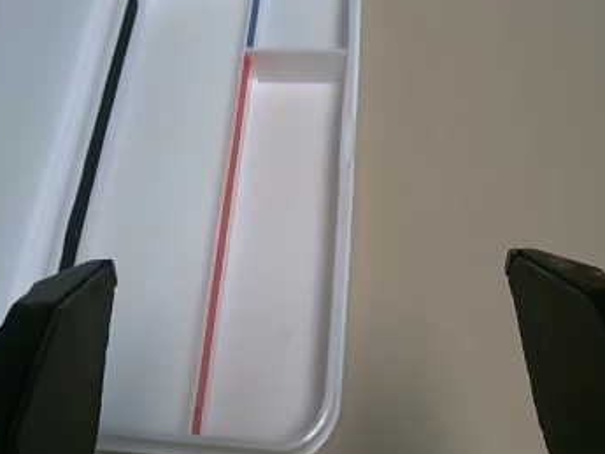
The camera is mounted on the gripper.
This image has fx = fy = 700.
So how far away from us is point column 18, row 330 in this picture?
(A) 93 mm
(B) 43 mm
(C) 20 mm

A

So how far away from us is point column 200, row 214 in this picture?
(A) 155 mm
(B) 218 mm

B

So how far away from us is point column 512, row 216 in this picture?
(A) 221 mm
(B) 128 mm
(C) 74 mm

A

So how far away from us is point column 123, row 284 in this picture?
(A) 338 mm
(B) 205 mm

B

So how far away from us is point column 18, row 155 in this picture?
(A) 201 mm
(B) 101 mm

A

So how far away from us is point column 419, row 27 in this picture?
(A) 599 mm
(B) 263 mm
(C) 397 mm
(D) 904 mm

B

